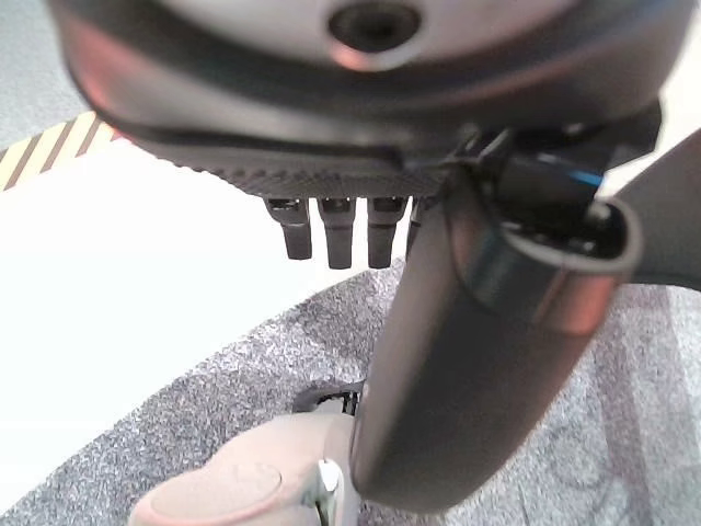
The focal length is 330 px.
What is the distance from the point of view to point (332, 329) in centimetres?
46.4

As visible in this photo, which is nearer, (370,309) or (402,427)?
(402,427)

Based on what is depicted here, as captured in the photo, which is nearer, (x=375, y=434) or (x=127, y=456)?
(x=375, y=434)

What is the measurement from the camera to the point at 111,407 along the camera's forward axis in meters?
0.422

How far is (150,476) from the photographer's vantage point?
0.409 m

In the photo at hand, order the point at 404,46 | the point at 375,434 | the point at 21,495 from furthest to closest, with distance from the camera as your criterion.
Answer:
the point at 21,495
the point at 375,434
the point at 404,46

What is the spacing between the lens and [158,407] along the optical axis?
42.6cm

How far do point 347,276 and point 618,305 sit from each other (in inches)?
16.86

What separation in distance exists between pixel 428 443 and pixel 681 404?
2.154 feet

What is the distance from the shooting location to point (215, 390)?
17.14 inches

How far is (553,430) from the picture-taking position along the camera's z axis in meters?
0.470

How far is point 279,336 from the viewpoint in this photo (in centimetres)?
45.5

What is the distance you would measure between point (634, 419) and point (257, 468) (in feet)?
1.828

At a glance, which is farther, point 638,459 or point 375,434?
point 638,459

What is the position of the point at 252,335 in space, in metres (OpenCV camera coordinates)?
(-0.154, 0.082, 0.453)

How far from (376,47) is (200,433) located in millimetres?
491

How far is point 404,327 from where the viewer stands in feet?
0.202

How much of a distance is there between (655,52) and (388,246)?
0.134 meters

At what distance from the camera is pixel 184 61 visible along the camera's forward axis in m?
0.047

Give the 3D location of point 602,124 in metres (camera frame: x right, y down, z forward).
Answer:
(0.036, -0.023, 0.051)

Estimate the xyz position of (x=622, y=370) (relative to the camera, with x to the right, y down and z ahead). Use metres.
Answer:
(0.388, 0.143, 0.499)

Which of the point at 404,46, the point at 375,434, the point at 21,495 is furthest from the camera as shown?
the point at 21,495

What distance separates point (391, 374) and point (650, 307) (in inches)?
25.25
